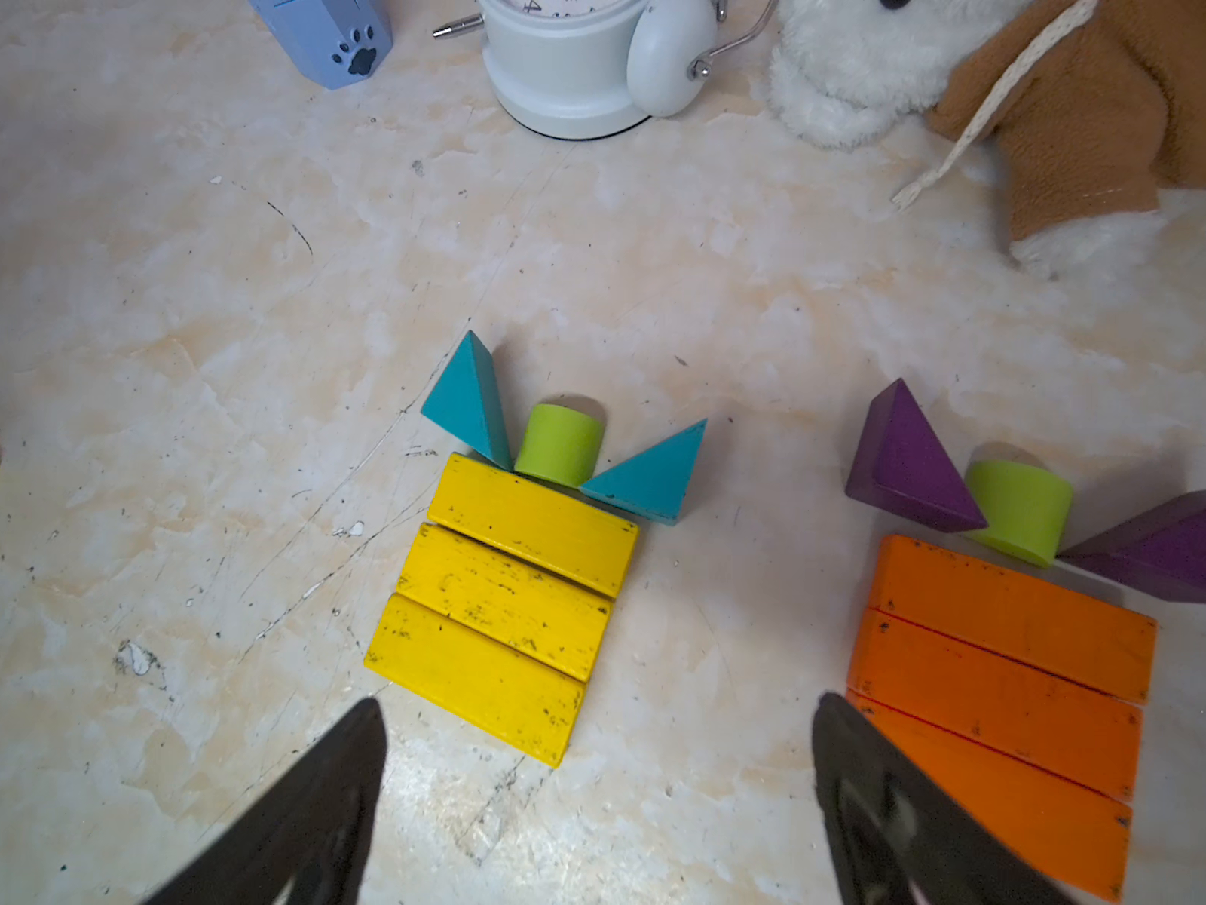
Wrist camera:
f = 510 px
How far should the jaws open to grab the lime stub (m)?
0.034 m
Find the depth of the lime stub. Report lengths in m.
0.221 m
